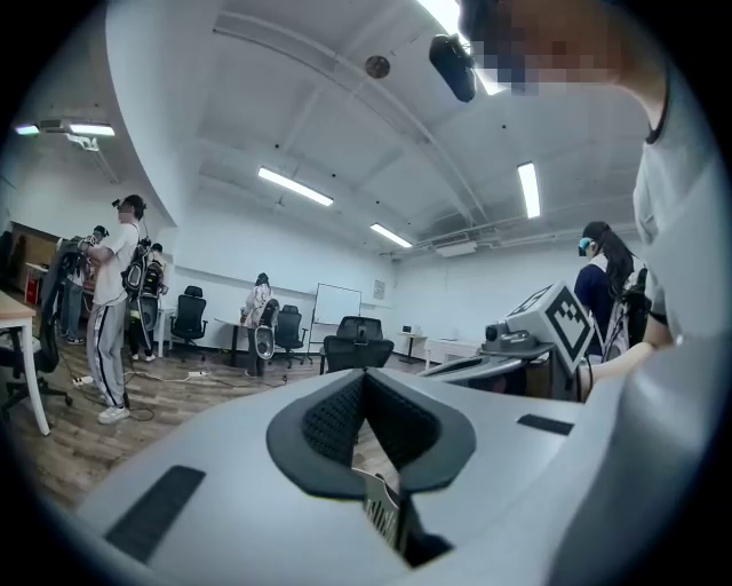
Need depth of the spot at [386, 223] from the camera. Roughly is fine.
About 369 cm from the camera.

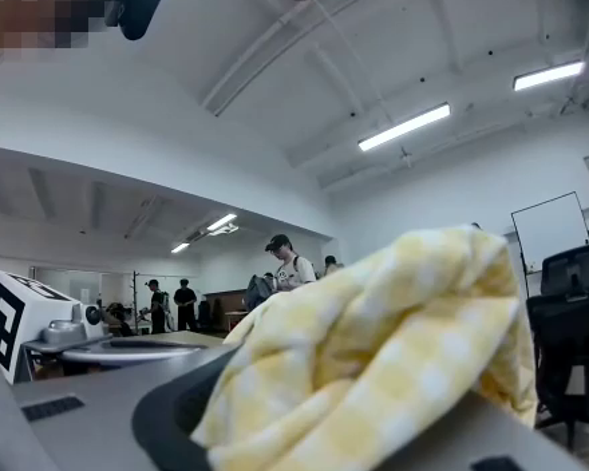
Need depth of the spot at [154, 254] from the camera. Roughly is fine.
About 418 cm from the camera.

